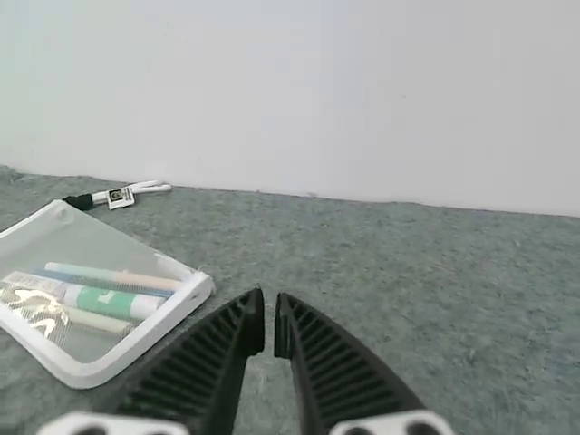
Euclidean the point at (84, 368)–the wall at (362, 91): 35.2 cm
the point at (154, 196) camera range: 51.0 cm
far object the point at (84, 368) vs the pouch at (54, 236): the pouch at (54, 236)
